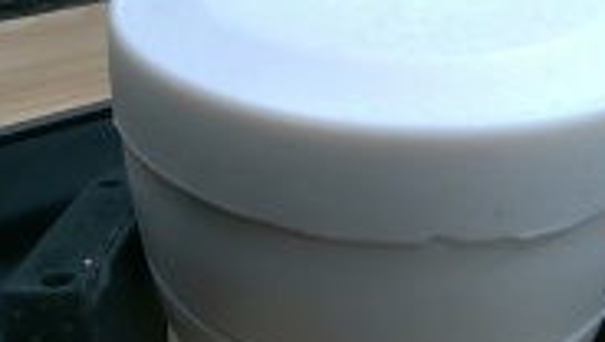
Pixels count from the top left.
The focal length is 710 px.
Compute the depth of the point at 422,120 in camera coordinates.
=> 4.7 centimeters.
Compute the depth of the point at 44,129 in camera coordinates.
=> 34.9 centimeters.
Compute the depth of the point at 508,120 in camera coordinates.
=> 4.8 centimeters.
Compute the depth of the point at 50,218 in camera coordinates.
=> 29.7 centimeters.
